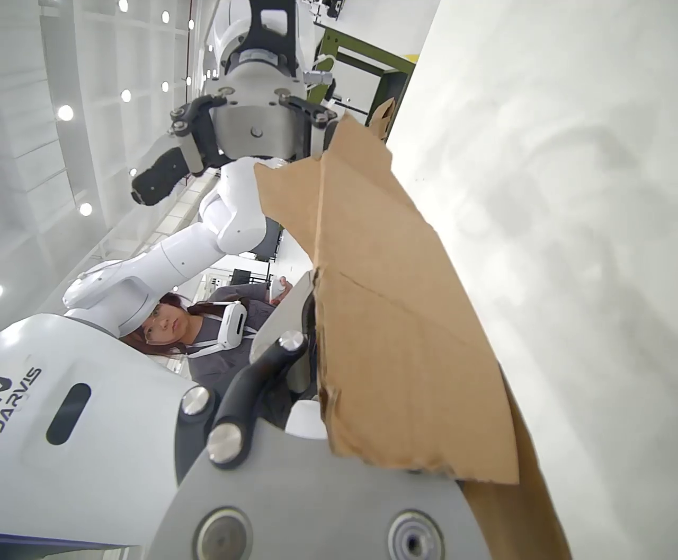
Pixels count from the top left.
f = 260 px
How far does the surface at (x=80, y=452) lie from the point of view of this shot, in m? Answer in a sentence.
The depth of the surface at (x=80, y=452) is 0.259 m.
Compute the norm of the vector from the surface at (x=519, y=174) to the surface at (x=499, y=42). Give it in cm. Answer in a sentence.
A string stretched from the surface at (x=519, y=174) to the surface at (x=499, y=42) would measure 19.4 cm.
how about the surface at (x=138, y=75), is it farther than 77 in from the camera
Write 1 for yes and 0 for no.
1
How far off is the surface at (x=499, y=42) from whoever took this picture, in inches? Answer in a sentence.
The distance between the lens and the surface at (x=499, y=42) is 11.5 in.
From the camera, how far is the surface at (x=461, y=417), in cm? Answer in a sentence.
In this image, the depth of the surface at (x=461, y=417) is roughly 6.7 cm.
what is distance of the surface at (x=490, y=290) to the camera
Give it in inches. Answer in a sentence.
The camera is separated from the surface at (x=490, y=290) by 10.9 in.
